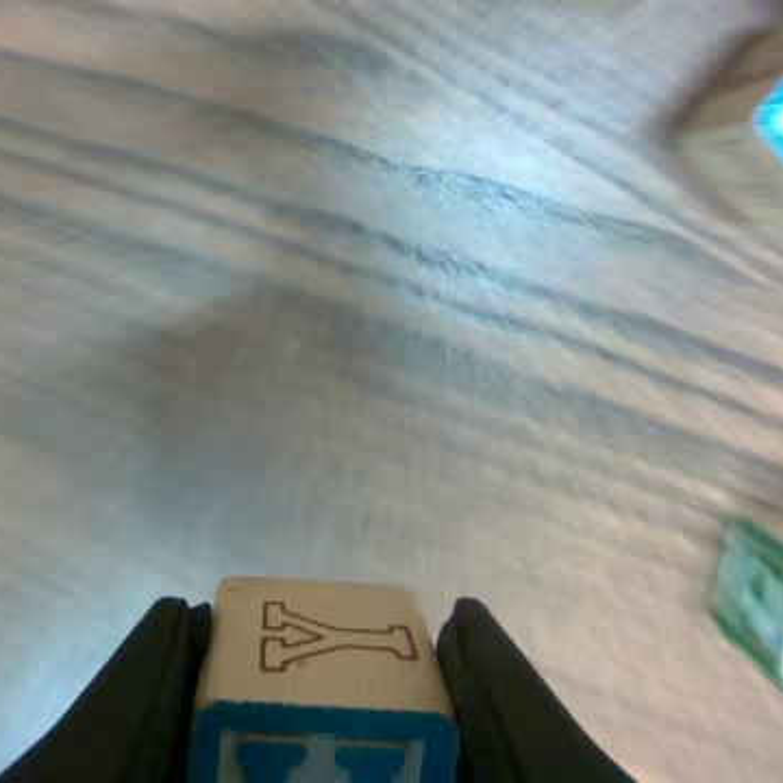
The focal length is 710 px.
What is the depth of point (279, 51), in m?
0.151
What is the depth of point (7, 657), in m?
0.182
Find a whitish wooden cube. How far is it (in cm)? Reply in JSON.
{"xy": [322, 707], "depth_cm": 7.1}
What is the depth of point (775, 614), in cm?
15.5
